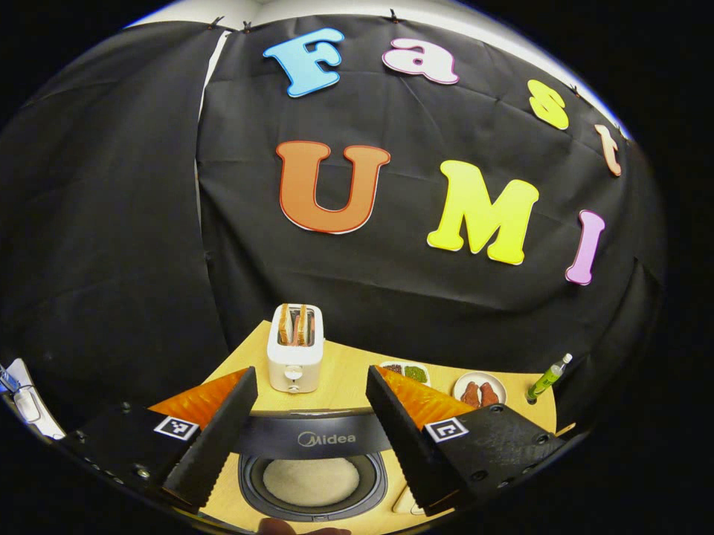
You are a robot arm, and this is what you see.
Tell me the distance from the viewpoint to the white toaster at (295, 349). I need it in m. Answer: Its depth is about 0.427 m.
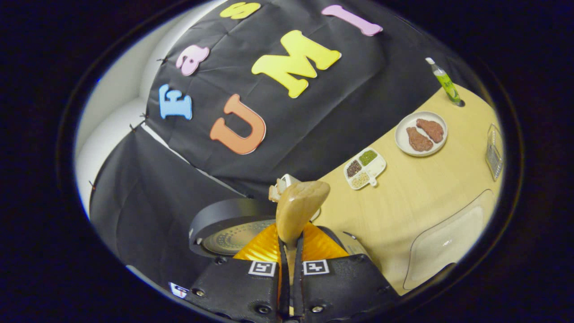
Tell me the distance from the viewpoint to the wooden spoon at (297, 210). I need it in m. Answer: Its depth is about 0.087 m.
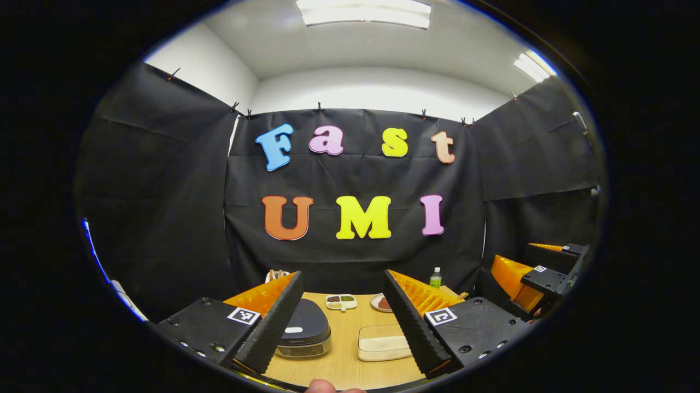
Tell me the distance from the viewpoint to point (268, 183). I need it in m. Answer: Its depth is about 1.034 m.
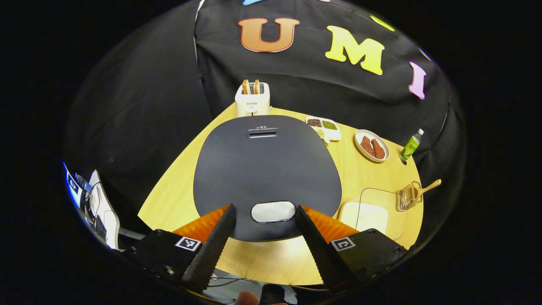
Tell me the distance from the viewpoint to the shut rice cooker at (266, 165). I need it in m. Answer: Its depth is about 0.179 m.
